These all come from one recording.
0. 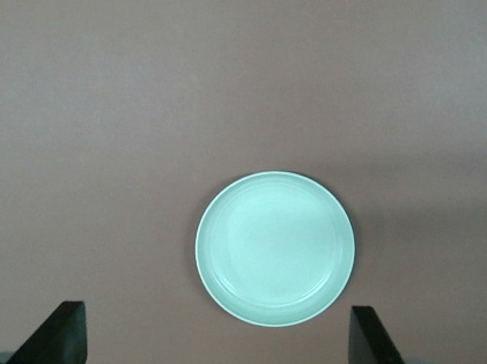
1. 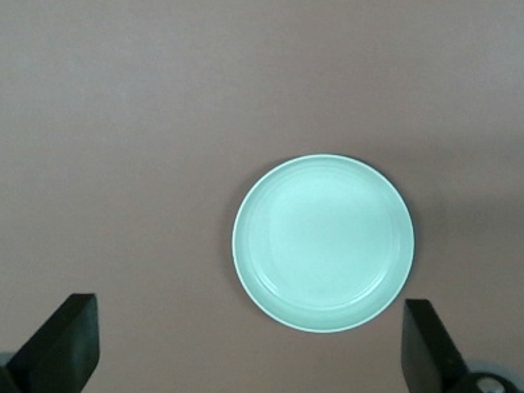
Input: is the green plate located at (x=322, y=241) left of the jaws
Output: No.
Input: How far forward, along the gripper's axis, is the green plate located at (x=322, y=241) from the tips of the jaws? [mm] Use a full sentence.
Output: The approach depth from the fingertips to the green plate located at (x=322, y=241) is about 419 millimetres.
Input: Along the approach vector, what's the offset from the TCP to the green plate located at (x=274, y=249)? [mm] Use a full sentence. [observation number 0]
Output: The remaining forward travel before the fingers are even with the green plate located at (x=274, y=249) is 413 millimetres.
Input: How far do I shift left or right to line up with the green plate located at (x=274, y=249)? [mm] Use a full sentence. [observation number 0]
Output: In the left-right direction, the green plate located at (x=274, y=249) is displaced from the claw by 46 millimetres to the right.
